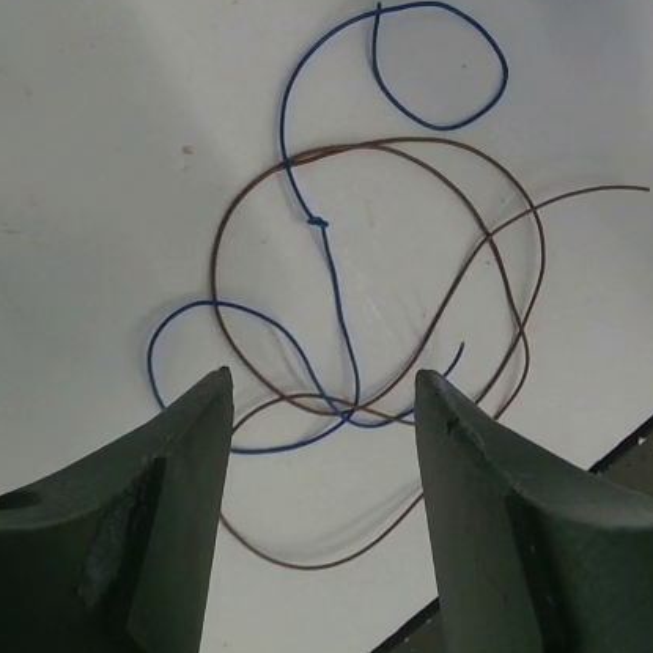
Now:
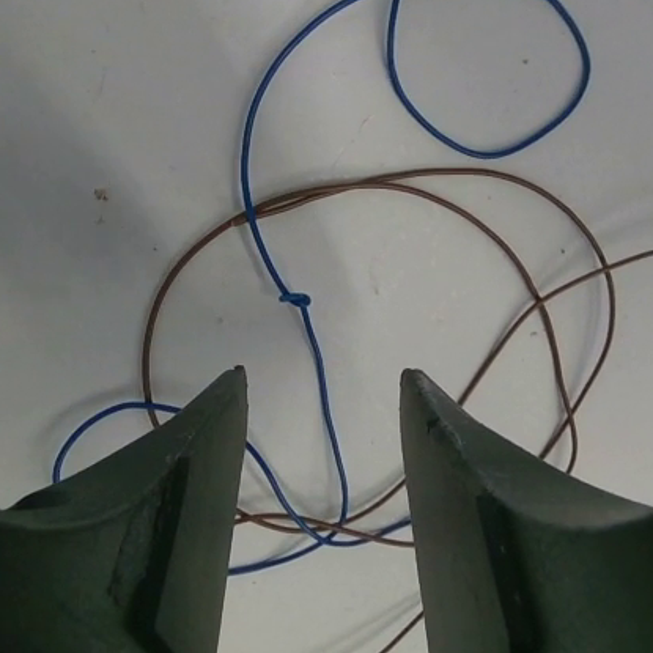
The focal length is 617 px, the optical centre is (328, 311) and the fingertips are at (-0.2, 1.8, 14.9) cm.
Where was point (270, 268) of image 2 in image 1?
[301, 202]
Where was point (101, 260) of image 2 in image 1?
[184, 195]
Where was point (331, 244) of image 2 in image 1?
[340, 189]
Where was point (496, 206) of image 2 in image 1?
[453, 166]
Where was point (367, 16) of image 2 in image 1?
[358, 34]
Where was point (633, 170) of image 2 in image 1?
[545, 141]
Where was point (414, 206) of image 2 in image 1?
[397, 163]
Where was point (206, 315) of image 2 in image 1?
[255, 238]
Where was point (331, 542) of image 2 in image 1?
[352, 421]
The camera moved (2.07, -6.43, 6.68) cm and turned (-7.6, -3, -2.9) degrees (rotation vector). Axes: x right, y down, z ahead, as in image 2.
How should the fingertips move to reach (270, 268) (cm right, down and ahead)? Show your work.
Match in image 1: (301, 202)
Lens distortion: small
With the camera's turn undone = (301, 202) rotated by (7.6, 3, 2.9) degrees = (341, 115)
Shift in y = 115 - 268 = -153 px
Pixels from centre = 115 - 311 = -196 px
Depth = (focal length * move down - pixels from centre * move ahead) / shift = (617 * (-6.43) - (-196) * 6.68) / (-153) = (-3967.31 - (-1309.28)) / (-153) = -2658.03 / (-153) = 17.4 cm
Right of the camera = (x - centre x) * depth / focal length = (270 - 328) * 17.4 / 617 = -1.6 cm
Down from the camera = (y - centre y) * depth / focal length = (268 - 311) * 17.4 / 617 = -1.2 cm
Offset = (right, down, depth) - fingertips = (-1.6, -1.2, 17.4) - (-0.2, 1.8, 14.9) = (-1.4, -3.0, 2.5) cm
If I closed now, would that point be between the fingertips? no
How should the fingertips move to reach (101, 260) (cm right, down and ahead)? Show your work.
Match in image 1: (184, 195)
Lens distortion: small
With the camera's turn undone = (184, 195) rotated by (7.6, 3, 2.9) degrees = (222, 103)
Shift in y = 103 - 260 = -157 px
Pixels from centre = 103 - 311 = -208 px
Depth = (focal length * move down - pixels from centre * move ahead) / shift = (617 * (-6.43) - (-208) * 6.68) / (-157) = (-3967.31 - (-1389.44)) / (-157) = -2577.87 / (-157) = 16.4 cm
Right of the camera = (x - centre x) * depth / focal length = (101 - 328) * 16.4 / 617 = -6.0 cm
Down from the camera = (y - centre y) * depth / focal length = (260 - 311) * 16.4 / 617 = -1.4 cm
Offset = (right, down, depth) - fingertips = (-6.0, -1.4, 16.4) - (-0.2, 1.8, 14.9) = (-5.8, -3.2, 1.5) cm
If I closed now, would that point be between the fingertips? no
